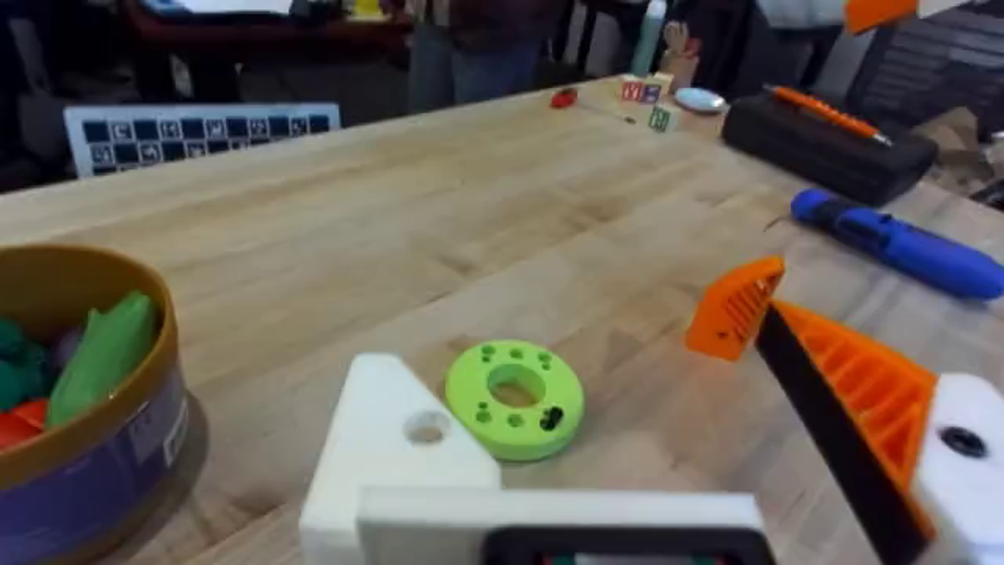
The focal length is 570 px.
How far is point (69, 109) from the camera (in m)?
1.333
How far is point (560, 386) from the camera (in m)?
0.370
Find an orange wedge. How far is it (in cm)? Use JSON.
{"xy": [734, 308], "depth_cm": 41.8}
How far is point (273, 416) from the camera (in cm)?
34.5
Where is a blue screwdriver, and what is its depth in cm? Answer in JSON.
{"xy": [894, 244], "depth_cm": 58.6}
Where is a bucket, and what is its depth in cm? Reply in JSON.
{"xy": [109, 462], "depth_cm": 23.7}
